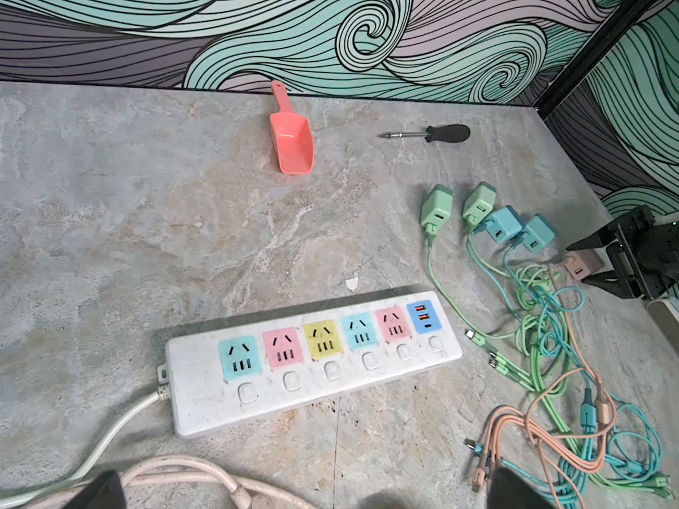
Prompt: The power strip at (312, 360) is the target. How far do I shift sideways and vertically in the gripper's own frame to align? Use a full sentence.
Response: The sideways and vertical offset from the gripper's axis to the power strip at (312, 360) is 0.9 centimeters to the right and 15.2 centimeters down.

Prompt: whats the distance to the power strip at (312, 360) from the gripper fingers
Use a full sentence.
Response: Measured at the fingertips, my distance to the power strip at (312, 360) is 27.5 centimeters.

